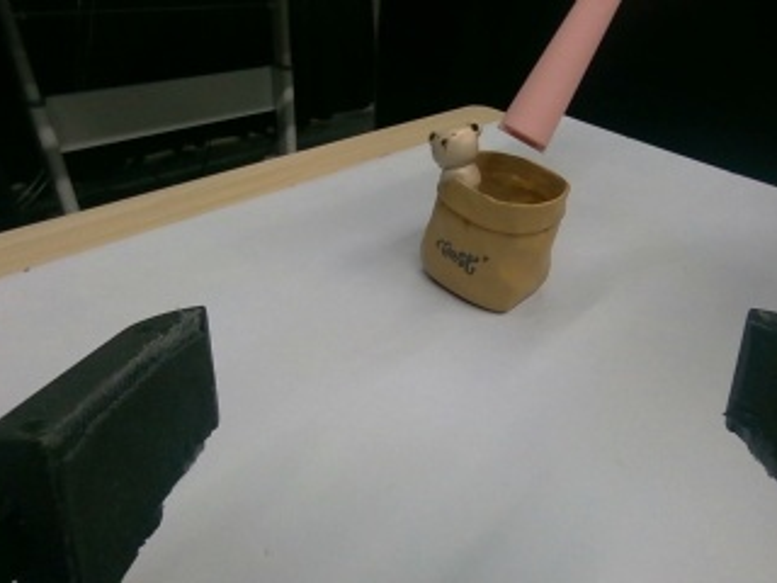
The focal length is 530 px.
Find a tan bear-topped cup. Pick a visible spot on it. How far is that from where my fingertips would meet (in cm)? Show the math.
Where the fingertips would meet: pixel (469, 326), depth ≈ 11.4 cm
Tan bear-topped cup: pixel (486, 241), depth ≈ 30.7 cm
Ahead = object depth − fingertip depth = 30.7 − 11.4 = 19.3 cm
Right of the fingertips ≈ 2.6 cm
Down from the fingertips ≈ -3.7 cm
Total distance = √(ahead² + right² + down²) = √(19.3² + 2.6² + (-3.7)²) = 19.8 cm
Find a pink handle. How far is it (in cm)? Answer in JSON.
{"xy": [537, 110], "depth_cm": 27.0}
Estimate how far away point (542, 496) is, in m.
0.23
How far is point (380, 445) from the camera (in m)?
0.25
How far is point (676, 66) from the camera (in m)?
0.79
